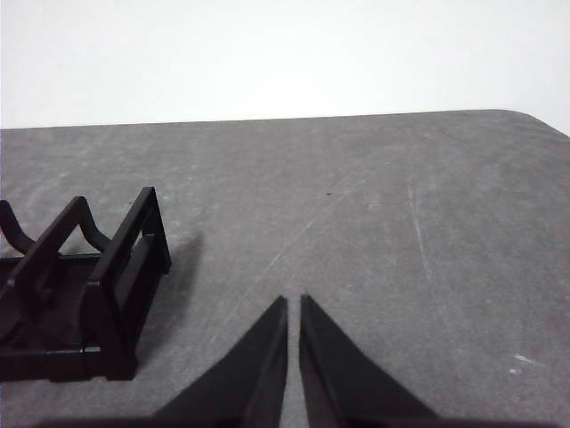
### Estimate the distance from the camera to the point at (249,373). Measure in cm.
7.9 centimetres.

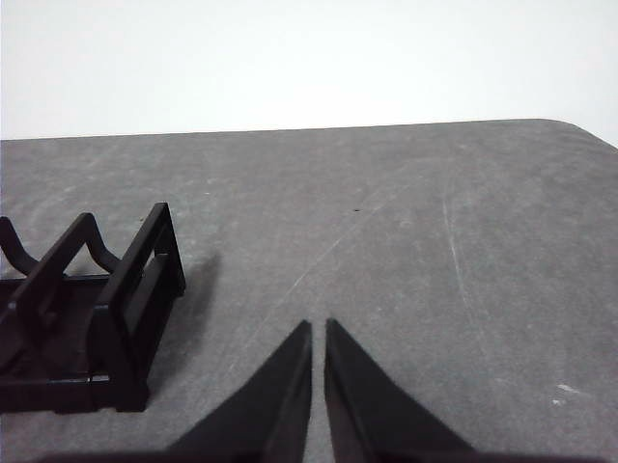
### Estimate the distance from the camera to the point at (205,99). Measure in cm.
68.6 centimetres.

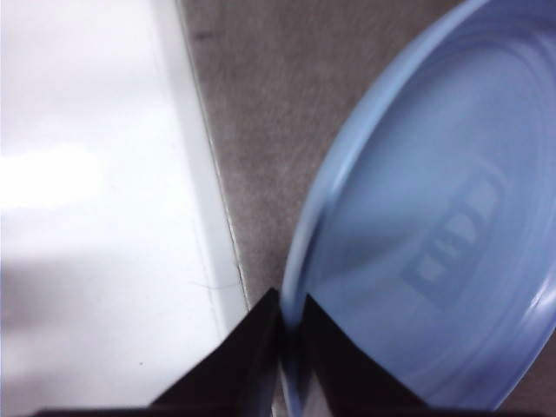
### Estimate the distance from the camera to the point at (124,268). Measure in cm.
18.2 centimetres.

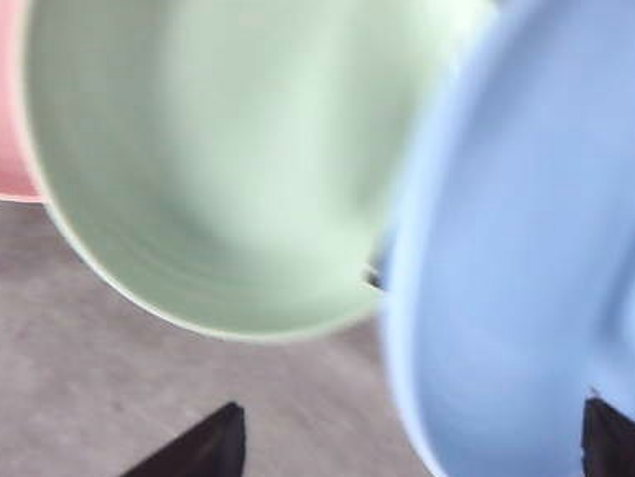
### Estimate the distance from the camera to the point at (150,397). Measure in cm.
38.5 centimetres.

